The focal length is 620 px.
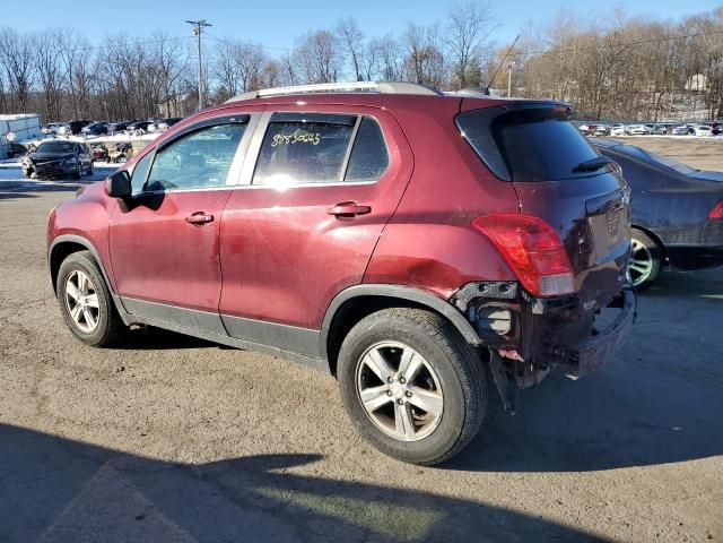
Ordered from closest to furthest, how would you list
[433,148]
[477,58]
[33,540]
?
[33,540]
[433,148]
[477,58]

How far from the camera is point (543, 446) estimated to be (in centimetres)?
342

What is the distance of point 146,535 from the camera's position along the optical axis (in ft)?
8.84

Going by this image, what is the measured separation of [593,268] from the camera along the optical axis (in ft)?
10.4

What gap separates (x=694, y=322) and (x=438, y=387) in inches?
134

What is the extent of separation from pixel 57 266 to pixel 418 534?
4049 mm

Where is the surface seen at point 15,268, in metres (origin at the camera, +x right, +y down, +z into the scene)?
(-4.47, -0.04, 7.96)

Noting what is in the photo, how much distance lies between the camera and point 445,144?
3131 millimetres

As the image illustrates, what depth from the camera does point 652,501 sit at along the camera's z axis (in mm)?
2898

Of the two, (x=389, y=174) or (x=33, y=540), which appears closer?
(x=33, y=540)

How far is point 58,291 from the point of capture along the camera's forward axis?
17.0 feet

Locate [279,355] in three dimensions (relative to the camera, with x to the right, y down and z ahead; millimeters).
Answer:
(-506, 520, 3811)

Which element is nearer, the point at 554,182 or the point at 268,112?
the point at 554,182

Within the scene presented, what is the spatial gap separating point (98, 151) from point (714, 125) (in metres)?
47.8

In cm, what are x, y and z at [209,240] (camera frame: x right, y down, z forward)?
(-96, -20, 389)

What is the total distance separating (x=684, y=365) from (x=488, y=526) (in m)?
2.49

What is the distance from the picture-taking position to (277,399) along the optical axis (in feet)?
13.2

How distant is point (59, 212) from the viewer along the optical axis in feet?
16.5

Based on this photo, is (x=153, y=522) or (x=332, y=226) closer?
(x=153, y=522)

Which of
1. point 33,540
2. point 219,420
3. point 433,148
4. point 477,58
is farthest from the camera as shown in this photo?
point 477,58

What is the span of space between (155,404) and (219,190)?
1.43 meters

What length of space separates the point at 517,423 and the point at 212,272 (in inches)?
82.7

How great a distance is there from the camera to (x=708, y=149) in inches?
1351
